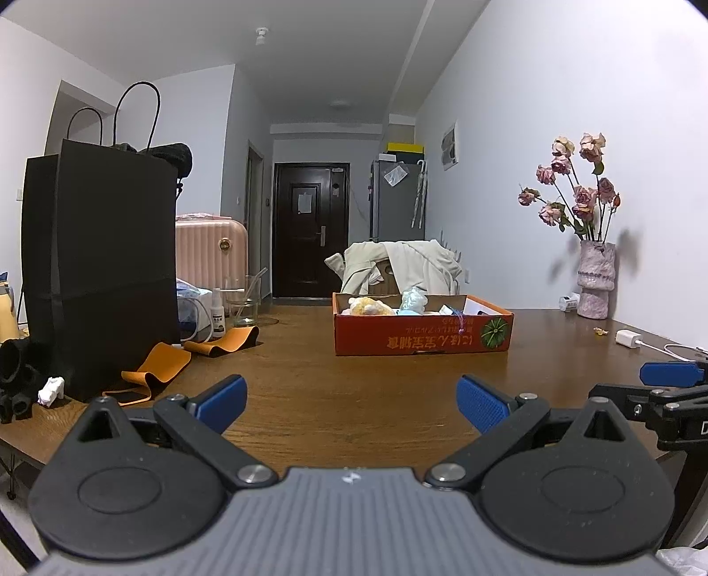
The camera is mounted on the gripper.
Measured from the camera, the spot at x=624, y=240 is 30.1 inches away.
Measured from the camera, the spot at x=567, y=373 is 17.5 inches away.
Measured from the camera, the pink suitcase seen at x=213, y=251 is 29.0 inches away.
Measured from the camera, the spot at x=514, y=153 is 56.9 inches away.
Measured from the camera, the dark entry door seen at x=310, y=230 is 197.8 inches away.
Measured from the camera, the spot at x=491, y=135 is 66.9 inches away.
